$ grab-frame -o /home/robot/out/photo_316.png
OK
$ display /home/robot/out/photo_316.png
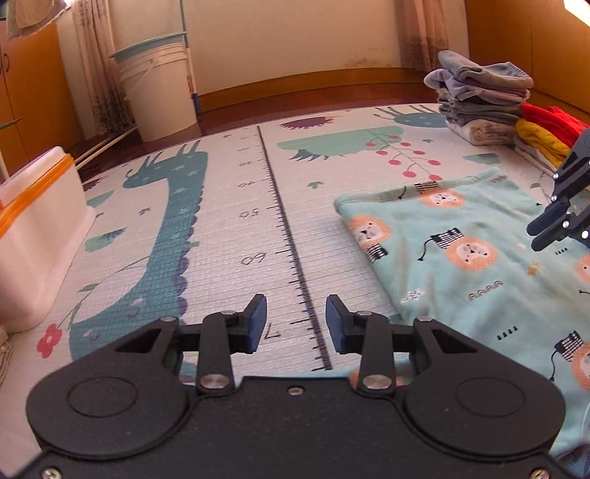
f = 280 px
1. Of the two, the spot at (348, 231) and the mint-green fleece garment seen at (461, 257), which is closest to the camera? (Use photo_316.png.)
The mint-green fleece garment seen at (461, 257).
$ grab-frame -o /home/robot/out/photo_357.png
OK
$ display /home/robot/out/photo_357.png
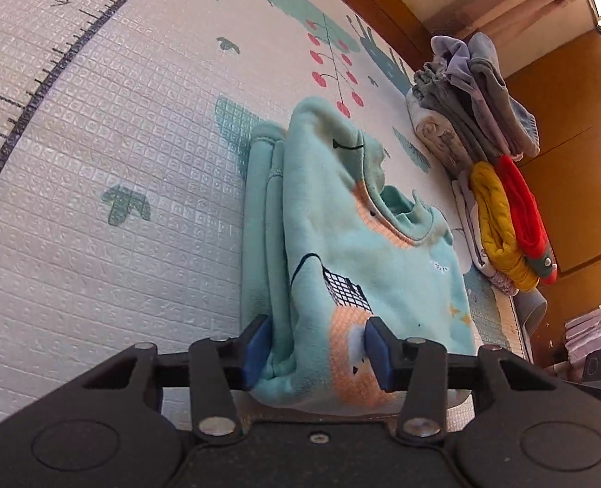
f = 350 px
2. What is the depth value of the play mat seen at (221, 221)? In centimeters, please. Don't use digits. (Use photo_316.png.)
Forty centimetres.
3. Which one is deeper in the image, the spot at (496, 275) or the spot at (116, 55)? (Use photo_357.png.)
The spot at (496, 275).
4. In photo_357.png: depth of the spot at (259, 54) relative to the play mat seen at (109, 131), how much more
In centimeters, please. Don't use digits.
Fourteen centimetres.
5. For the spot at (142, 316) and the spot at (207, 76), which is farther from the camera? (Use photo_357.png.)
The spot at (207, 76).
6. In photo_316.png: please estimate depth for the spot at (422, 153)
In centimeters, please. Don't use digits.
Fifty centimetres.
